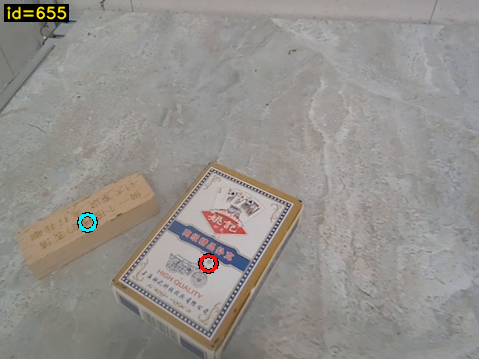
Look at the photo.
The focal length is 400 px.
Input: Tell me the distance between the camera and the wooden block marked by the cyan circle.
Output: Roughly 21.9 cm.
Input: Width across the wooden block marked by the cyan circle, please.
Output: Best guess: 2.8 cm.
